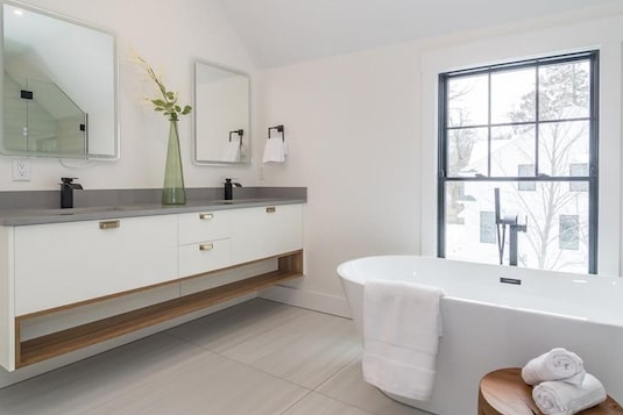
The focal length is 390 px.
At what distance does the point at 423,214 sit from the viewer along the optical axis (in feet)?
9.29

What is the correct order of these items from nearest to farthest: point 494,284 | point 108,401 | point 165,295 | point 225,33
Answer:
point 108,401 → point 494,284 → point 165,295 → point 225,33

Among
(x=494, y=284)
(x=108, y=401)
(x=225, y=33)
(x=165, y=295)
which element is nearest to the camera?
(x=108, y=401)

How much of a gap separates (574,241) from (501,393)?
5.24ft

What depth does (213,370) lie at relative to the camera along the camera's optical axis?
2336 millimetres

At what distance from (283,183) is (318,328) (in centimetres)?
137

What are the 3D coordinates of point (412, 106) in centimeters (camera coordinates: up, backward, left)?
(76, -287, -76)

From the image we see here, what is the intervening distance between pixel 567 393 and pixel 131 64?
3.00 metres

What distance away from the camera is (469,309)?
5.36 feet

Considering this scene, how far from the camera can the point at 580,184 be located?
92.5 inches

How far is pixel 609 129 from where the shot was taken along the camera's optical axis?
218cm

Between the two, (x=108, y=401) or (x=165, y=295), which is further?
(x=165, y=295)

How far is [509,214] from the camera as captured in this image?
254 centimetres

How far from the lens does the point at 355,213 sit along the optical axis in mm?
3201

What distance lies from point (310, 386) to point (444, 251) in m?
1.41

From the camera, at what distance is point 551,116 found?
2435 millimetres

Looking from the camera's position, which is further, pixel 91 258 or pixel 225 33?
pixel 225 33

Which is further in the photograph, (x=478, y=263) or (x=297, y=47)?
(x=297, y=47)

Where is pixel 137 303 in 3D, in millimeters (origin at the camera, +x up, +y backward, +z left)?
(-665, -2712, 1188)

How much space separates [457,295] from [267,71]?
8.62 ft

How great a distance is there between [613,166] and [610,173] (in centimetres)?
4

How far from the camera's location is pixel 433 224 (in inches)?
110

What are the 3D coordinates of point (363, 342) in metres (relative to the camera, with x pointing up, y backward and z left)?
(-0.67, -1.91, -0.26)
